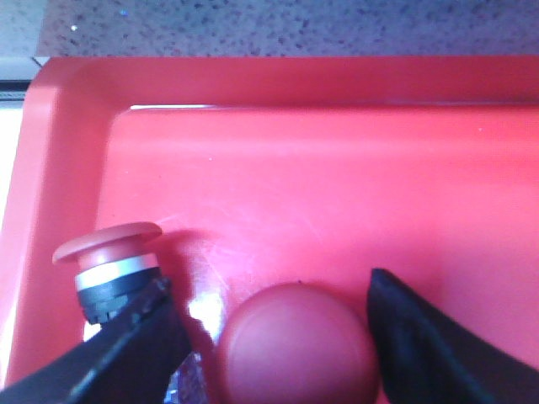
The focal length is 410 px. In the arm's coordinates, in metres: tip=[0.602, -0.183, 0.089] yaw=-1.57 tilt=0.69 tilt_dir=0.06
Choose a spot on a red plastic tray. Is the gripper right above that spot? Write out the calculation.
Red plastic tray: at (318, 172)
Going straight down, the gripper lands at: (277, 306)
Gap right in the image ≈ 0.017 m
Gap up in the image ≈ 0.061 m
Image right, in the arm's axes = (cos(yaw), sin(yaw)) = (cos(-1.57), sin(-1.57)) = (0.001, -1.000)
Image up, in the arm's axes = (-sin(yaw), cos(yaw)) = (1.000, 0.001)
Move = gap right * image right + gap up * image up = 0.017 * (0.001, -1.000) + 0.061 * (1.000, 0.001) = (0.061, -0.017) m
Target = tip + move = (0.602, -0.183) + (0.061, -0.017) = (0.663, -0.200) m
Distance to move = sqrt(0.061^2 + (-0.017)^2) = 0.063 m
Lined up (within 0.02 m)? 0.063 >= 0.02, so no
